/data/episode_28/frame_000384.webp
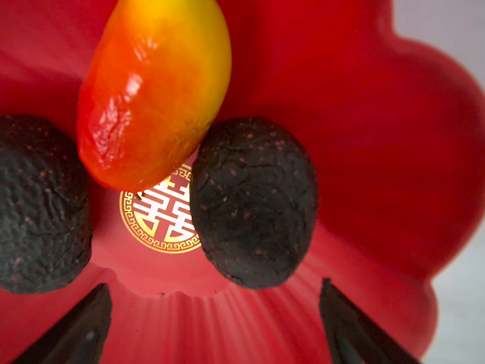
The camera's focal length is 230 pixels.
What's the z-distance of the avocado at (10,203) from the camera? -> 7.6 centimetres
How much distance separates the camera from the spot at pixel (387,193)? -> 10.3 centimetres
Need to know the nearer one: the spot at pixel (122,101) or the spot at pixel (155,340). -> the spot at pixel (122,101)
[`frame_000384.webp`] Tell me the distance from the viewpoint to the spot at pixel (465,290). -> 18.1 centimetres
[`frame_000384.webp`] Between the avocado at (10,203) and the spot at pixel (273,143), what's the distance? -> 9.9 centimetres
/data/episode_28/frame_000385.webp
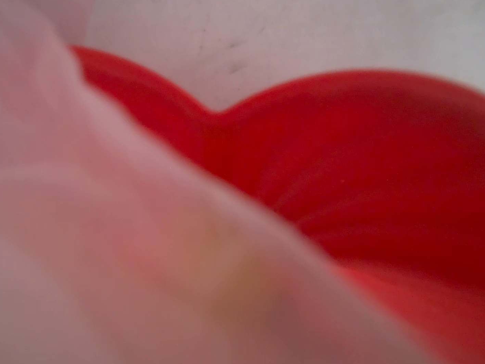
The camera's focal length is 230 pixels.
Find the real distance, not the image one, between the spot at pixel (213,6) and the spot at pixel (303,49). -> 3.6 centimetres
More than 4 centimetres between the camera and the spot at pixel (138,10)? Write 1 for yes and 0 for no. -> 1
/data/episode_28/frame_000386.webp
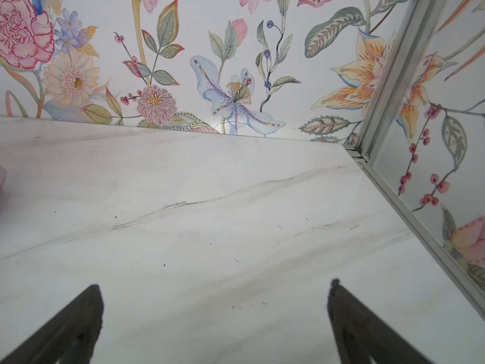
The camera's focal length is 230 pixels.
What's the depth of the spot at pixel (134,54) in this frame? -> 44.2 centimetres
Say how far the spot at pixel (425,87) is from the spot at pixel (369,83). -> 9.1 centimetres
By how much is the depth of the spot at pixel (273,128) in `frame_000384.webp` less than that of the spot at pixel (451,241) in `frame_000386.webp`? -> 27.7 centimetres
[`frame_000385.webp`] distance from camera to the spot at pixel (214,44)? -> 8.2 centimetres
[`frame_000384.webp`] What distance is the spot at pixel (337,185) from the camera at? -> 11.4 centimetres
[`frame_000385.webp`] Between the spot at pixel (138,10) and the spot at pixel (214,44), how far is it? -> 3.0 centimetres
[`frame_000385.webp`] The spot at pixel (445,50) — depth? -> 8.7 centimetres
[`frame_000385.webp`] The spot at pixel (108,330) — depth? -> 6.1 centimetres
